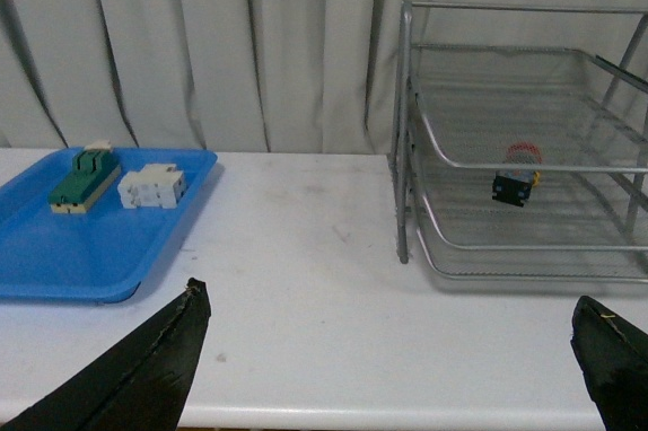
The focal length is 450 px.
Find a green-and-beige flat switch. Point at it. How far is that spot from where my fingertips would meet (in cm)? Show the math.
Where the fingertips would meet: pixel (382, 292), depth: about 10.2 cm
Green-and-beige flat switch: pixel (84, 177), depth: about 61.3 cm
Forward = object depth - fingertip depth = 61.3 - 10.2 = 51.1 cm
Right of the fingertips: about -36.3 cm
Down from the fingertips: about -4.8 cm
Total distance = sqrt(forward^2 + right^2 + down^2) = sqrt(51.1^2 + (-36.3)^2 + (-4.8)^2) = 62.9 cm
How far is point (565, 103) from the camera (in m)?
0.68
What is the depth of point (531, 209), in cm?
60.9
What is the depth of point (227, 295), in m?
0.47
